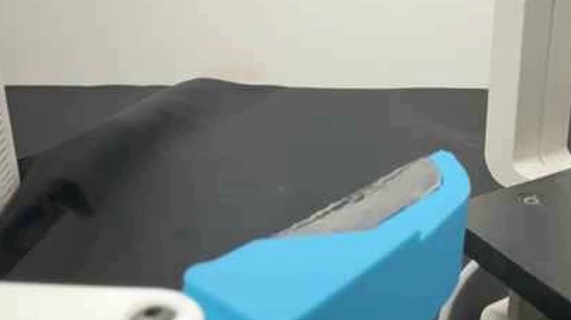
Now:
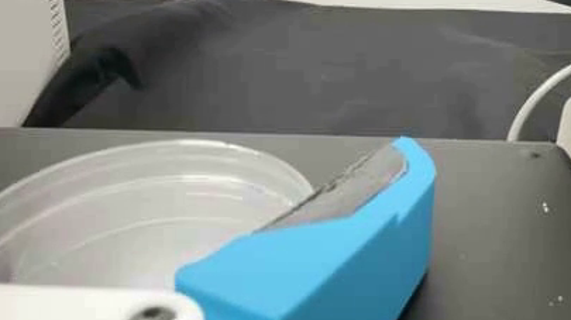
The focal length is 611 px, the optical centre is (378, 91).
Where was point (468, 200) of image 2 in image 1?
out of view
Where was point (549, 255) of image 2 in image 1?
out of view
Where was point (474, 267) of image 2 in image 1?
out of view
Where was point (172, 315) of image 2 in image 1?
on the gripper
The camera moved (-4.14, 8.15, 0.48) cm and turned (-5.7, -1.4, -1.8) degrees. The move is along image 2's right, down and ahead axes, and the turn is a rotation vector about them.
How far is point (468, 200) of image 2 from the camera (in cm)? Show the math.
Match in image 1: out of view, so can't triangulate
Depth by eye ≈ 20.9 cm
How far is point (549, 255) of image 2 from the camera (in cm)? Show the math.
Match in image 1: out of view, so can't triangulate
Depth by eye ≈ 18.2 cm
